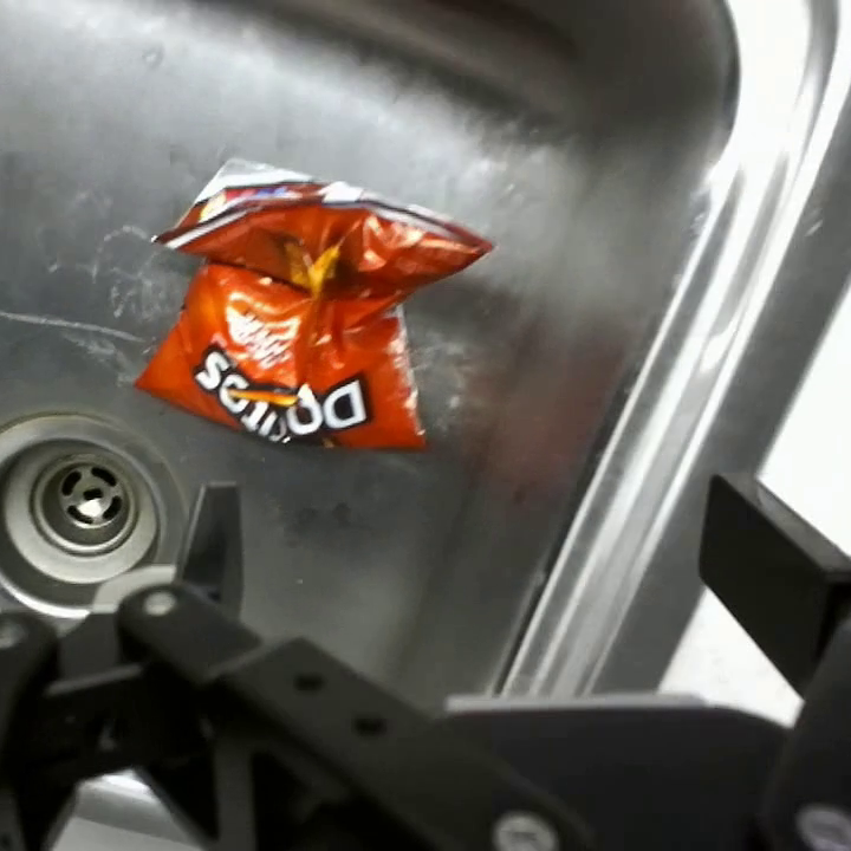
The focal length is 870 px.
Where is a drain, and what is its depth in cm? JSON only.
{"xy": [63, 504], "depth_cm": 41.6}
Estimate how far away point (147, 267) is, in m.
0.386
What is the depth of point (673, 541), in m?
0.291
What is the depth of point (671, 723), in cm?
9.4
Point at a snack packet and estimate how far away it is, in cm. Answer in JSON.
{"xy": [279, 358], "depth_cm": 35.3}
